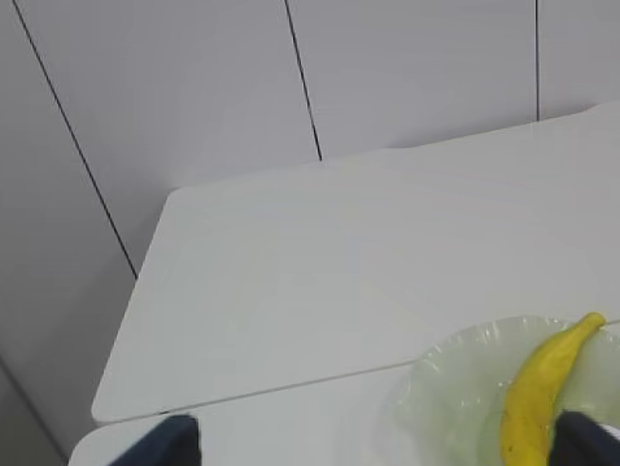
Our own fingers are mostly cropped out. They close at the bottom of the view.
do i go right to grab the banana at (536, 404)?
Yes
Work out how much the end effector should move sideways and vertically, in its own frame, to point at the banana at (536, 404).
Right by 0.140 metres / down by 0.206 metres
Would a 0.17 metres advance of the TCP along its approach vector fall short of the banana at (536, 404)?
Yes
